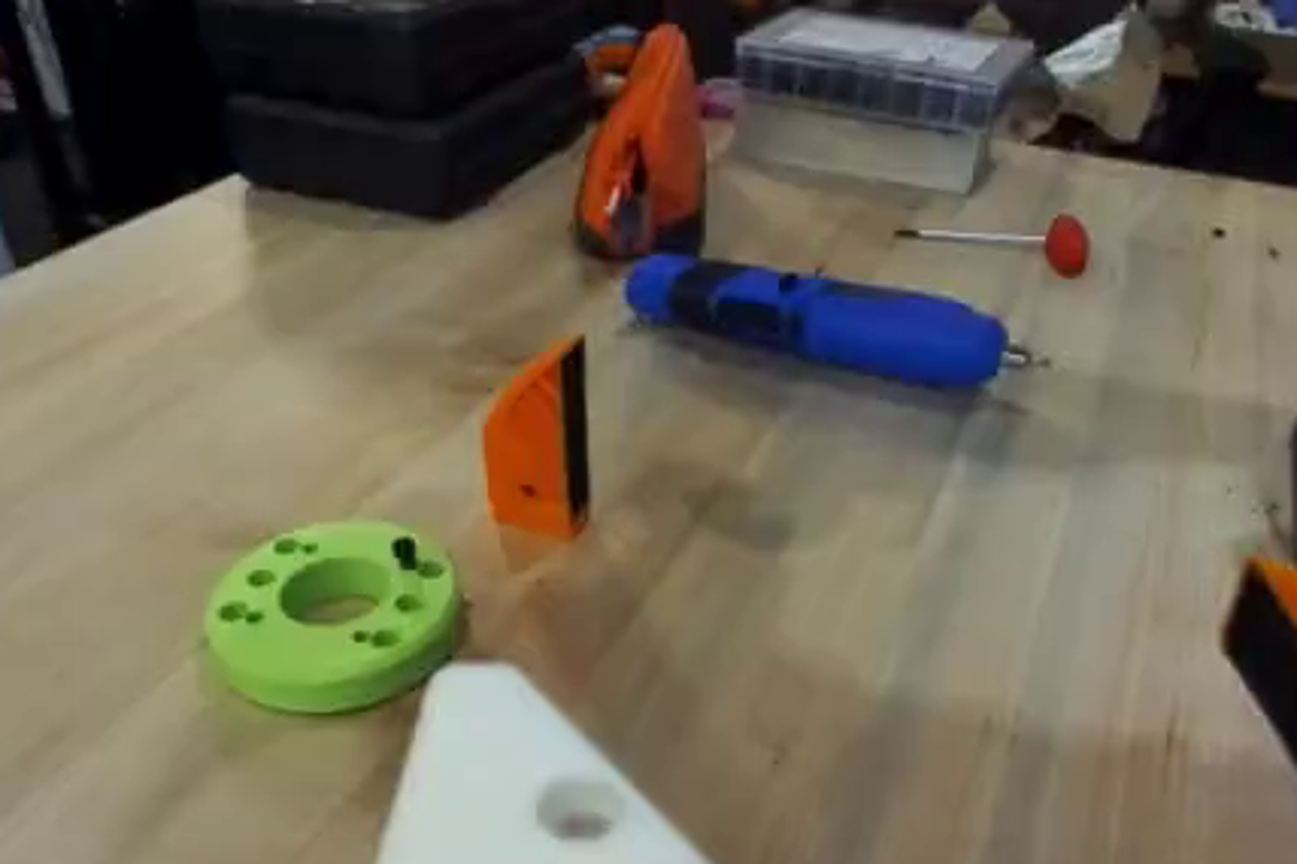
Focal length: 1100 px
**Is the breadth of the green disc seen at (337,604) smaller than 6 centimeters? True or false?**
false

